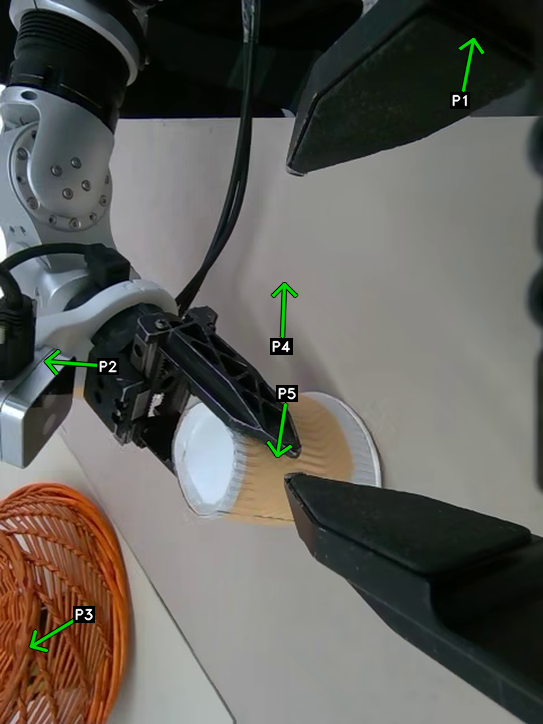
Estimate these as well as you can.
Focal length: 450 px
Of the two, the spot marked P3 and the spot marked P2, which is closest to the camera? The spot marked P2 is nearer.
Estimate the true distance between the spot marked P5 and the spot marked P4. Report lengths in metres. That's roughly 0.130 m.
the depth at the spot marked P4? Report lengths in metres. About 0.283 m from the camera.
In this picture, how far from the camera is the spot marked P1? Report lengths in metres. 0.062 m.
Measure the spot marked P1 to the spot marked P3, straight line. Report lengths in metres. I'd say 0.462 m.
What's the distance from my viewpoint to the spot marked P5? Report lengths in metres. Close to 0.187 m.
